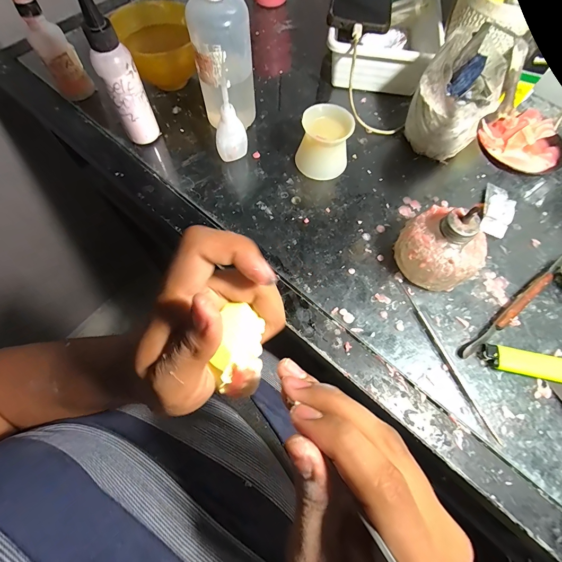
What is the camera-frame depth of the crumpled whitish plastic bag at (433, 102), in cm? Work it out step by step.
Edge pixels: (490, 24), (409, 143)
Real size across the view ~ 16.3 cm
Apparent size = sqrt((490 - 409)**2 + (143 - 24)**2) = 144 px
Focal length ~ 310 px
Distance from the camera = focal length * real size / apparent size = 310 * 16.3 / 144 = 35.1 cm
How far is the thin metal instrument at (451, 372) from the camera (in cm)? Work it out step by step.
Edge pixels: (396, 280), (499, 445)
Real size across the view ~ 18.0 cm
Apparent size = sqrt((499 - 396)**2 + (445 - 280)**2) = 195 px
Distance from the camera = focal length * real size / apparent size = 310 * 18.0 / 195 = 28.6 cm
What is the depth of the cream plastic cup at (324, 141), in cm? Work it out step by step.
Edge pixels: (332, 103), (317, 180)
Real size across the view ~ 8.9 cm
Apparent size = sqrt((332 - 317)**2 + (180 - 103)**2) = 78 px
Distance from the camera = focal length * real size / apparent size = 310 * 8.9 / 78 = 35.4 cm
